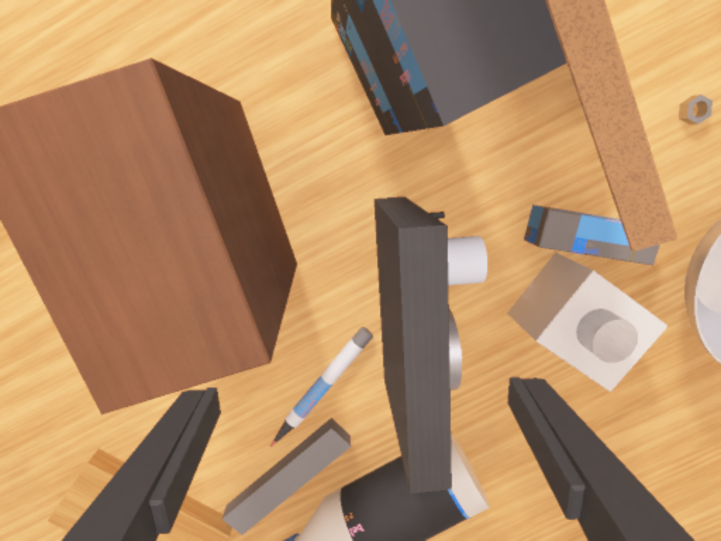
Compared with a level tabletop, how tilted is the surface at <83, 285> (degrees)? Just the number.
0
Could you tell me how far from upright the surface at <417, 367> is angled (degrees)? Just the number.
90
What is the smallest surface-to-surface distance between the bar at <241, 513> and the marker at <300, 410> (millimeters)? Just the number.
15
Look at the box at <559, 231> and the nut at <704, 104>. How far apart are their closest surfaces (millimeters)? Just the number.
70
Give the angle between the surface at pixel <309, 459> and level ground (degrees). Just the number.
1
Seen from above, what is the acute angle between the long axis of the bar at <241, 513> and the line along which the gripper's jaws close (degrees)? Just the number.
40
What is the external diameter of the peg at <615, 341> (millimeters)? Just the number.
28
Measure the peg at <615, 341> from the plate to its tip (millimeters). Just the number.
19
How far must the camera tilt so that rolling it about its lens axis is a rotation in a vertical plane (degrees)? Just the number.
75
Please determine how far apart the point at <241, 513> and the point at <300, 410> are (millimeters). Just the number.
96
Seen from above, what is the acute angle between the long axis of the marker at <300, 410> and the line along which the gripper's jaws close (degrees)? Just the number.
49
